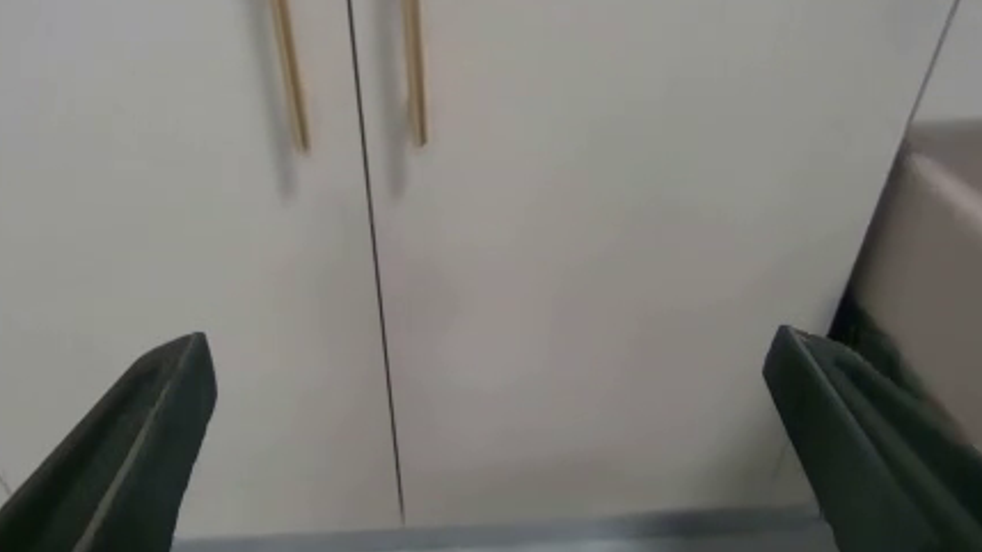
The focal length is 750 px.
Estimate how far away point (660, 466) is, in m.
0.794
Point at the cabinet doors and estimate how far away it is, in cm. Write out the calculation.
Pixel: (628, 241)
Endpoints: (378, 246), (857, 246)
Size in pixels = 857 - 378 = 479 px
Physical size ≈ 39.7 cm
Distance = focal length * physical size / size in pixels = 750 * 39.7 / 479 = 62.2 cm
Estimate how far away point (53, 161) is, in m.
0.532
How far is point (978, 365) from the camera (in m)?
0.524
